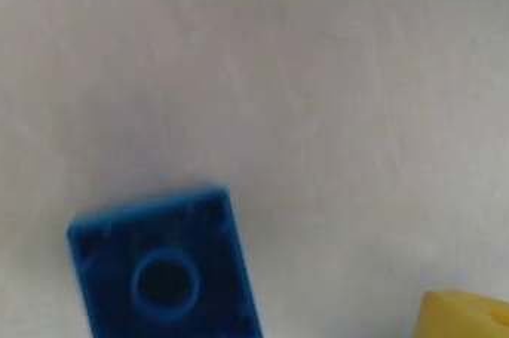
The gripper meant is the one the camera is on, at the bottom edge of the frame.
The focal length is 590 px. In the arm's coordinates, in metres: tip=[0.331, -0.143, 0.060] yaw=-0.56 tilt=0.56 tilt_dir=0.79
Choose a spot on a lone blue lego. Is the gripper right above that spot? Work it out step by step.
Lone blue lego: at (165, 283)
Spot straight below the gripper: (164, 295)
Offset right in the picture ~ 0.000 m
Offset up in the picture ~ 0.002 m
Picture right, in the arm's axes = (cos(yaw), sin(yaw)) = (cos(-0.56), sin(-0.56)) = (0.847, -0.531)
Picture up, in the arm's axes = (-sin(yaw), cos(yaw)) = (0.531, 0.847)
Move = offset right * picture right + offset up * picture up = 0.000 * (0.847, -0.531) + 0.002 * (0.531, 0.847) = (0.001, 0.002) m
New position = tip + move = (0.331, -0.143) + (0.001, 0.002) = (0.332, -0.141) m
Length of the move = sqrt(0.001**2 + 0.002**2) = 0.002 m
Lined up (within 0.02 m)? 0.002 < 0.02, so yes
